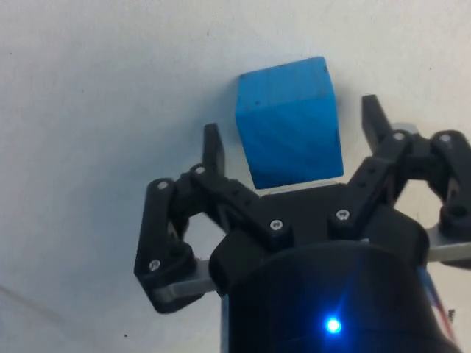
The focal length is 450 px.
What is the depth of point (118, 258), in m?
0.362
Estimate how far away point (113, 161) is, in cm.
30.5
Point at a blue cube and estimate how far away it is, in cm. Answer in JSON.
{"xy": [288, 129], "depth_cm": 22.1}
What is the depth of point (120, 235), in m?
0.346
